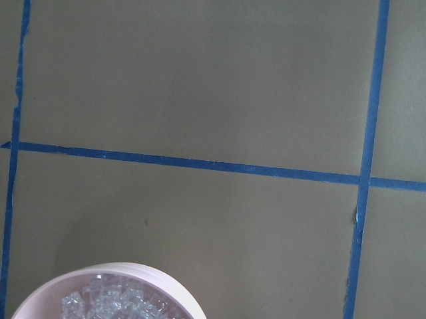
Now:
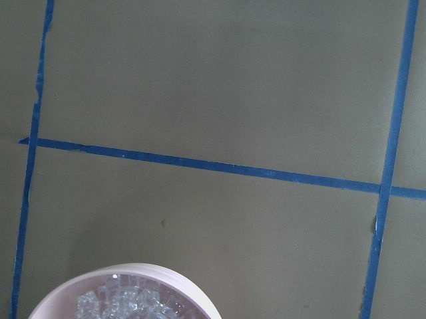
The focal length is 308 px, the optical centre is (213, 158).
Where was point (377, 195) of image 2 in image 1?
[356, 186]
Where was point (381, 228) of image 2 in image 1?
[362, 219]
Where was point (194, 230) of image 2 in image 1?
[177, 228]
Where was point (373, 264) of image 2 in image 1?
[355, 255]
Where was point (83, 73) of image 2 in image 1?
[62, 75]
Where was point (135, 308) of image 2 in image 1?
[119, 307]
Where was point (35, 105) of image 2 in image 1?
[15, 109]
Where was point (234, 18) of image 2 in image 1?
[209, 15]
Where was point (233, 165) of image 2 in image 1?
[213, 162]
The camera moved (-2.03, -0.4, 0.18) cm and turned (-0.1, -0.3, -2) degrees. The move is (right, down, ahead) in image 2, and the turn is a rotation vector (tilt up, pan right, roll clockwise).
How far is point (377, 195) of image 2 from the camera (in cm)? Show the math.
Same point in image 1: (356, 186)
Lens distortion: small
With the camera's turn undone = (356, 186) rotated by (0.1, 0.3, 2) degrees = (357, 191)
Disparity in x = 357 − 377 = -20 px
Pixels from centre = 357 − 213 = 144 px
Depth = (focal length × move right − pixels from centre × move ahead) ÷ disparity = (308 × (-2.03) − 144 × 0.18) ÷ (-20) = (-625.24 − 25.92) ÷ (-20) = -651.16 ÷ (-20) = 32.6 cm
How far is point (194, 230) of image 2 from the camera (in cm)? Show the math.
Same point in image 1: (177, 228)
Lens distortion: small
With the camera's turn undone = (177, 228) rotated by (0.1, 0.3, 2) degrees = (176, 226)
Disparity in x = 176 − 194 = -18 px
Pixels from centre = 176 − 213 = -37 px
Depth = (focal length × move right − pixels from centre × move ahead) ÷ disparity = (308 × (-2.03) − (-37) × 0.18) ÷ (-18) = (-625.24 − (-6.66)) ÷ (-18) = -618.58 ÷ (-18) = 34.4 cm
